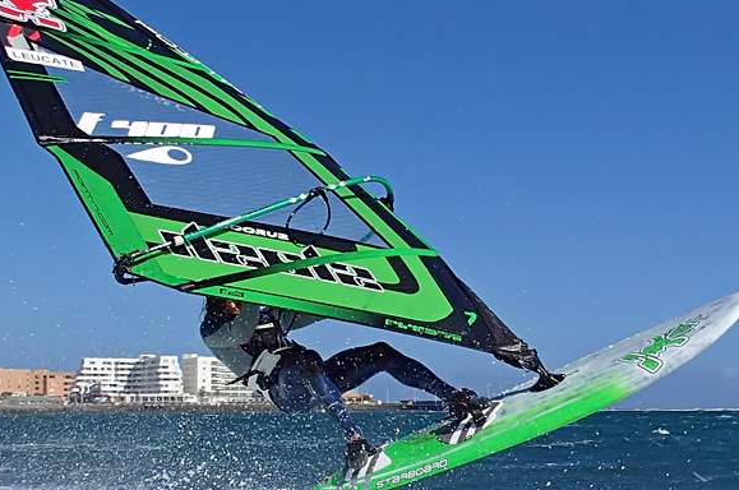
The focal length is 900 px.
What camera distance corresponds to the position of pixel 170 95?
5.40 meters

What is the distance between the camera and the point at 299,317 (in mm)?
5226

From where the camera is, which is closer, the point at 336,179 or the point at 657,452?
the point at 336,179

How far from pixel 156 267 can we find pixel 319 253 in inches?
34.8

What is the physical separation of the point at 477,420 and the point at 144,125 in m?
2.49

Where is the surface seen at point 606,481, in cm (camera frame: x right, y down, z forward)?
(375, 374, 1387)

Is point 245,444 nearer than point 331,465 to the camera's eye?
No

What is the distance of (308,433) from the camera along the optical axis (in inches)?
1566

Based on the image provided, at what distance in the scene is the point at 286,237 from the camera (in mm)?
4936

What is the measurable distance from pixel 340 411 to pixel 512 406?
990 millimetres

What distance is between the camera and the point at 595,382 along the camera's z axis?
5041 millimetres

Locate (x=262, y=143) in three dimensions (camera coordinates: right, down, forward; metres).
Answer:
(-0.61, -0.58, 5.25)

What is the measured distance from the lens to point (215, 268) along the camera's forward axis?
4.62 m

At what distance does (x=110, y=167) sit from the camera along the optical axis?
4850 mm

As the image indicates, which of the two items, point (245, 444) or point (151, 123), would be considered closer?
point (151, 123)

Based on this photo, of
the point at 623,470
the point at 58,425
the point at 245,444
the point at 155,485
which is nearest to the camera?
the point at 155,485

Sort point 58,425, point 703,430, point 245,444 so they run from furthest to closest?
point 58,425 → point 703,430 → point 245,444

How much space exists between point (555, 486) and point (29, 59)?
405 inches

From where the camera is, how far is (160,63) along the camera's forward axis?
18.6 feet

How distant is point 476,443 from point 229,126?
2.29 meters

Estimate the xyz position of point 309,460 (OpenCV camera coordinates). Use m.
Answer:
(-1.35, 4.84, 20.15)

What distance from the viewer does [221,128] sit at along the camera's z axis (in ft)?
17.3

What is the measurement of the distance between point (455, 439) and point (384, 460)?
1.35 ft
